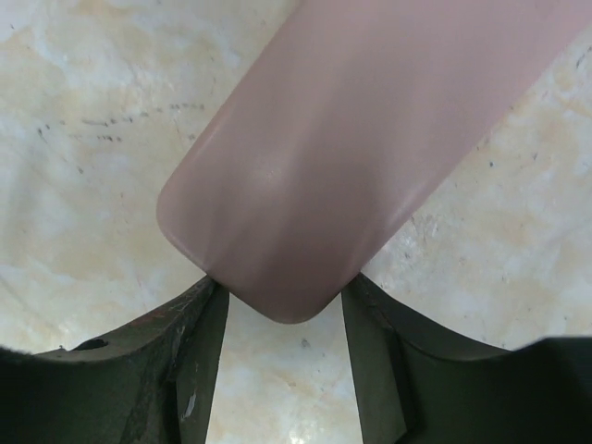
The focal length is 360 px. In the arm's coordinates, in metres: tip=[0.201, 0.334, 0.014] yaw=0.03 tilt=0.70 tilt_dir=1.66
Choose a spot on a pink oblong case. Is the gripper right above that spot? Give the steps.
Pink oblong case: at (368, 96)
Going straight down, the gripper lands at: (286, 274)
Error right in the image ~ 0.026 m
Error up in the image ~ 0.066 m
Image right, in the arm's axes = (cos(yaw), sin(yaw)) = (cos(0.03), sin(0.03)) = (1.000, 0.030)
Image up, in the arm's axes = (-sin(yaw), cos(yaw)) = (-0.030, 1.000)
Move = error right * image right + error up * image up = 0.026 * (1.000, 0.030) + 0.066 * (-0.030, 1.000) = (0.024, 0.067) m
Goal = tip + move = (0.201, 0.334) + (0.024, 0.067) = (0.225, 0.401) m
Length of the move = sqrt(0.024**2 + 0.067**2) = 0.071 m
Lined up (within 0.02 m)? 0.071 >= 0.02, so no
